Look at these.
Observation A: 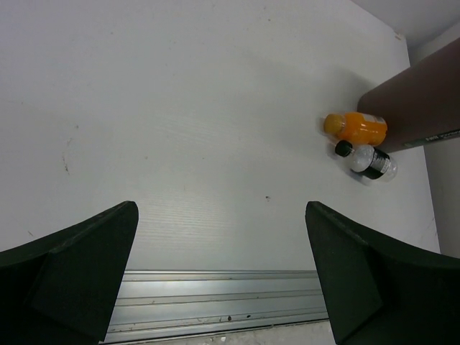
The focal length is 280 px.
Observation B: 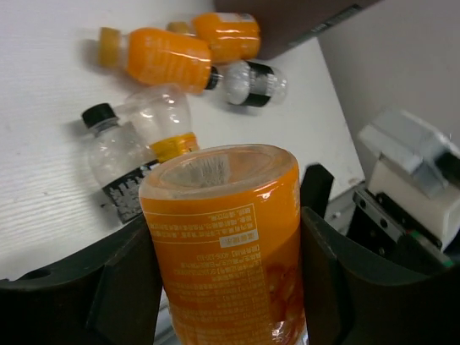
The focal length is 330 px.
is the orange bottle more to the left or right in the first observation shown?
Right

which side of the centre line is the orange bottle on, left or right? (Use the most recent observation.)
Left

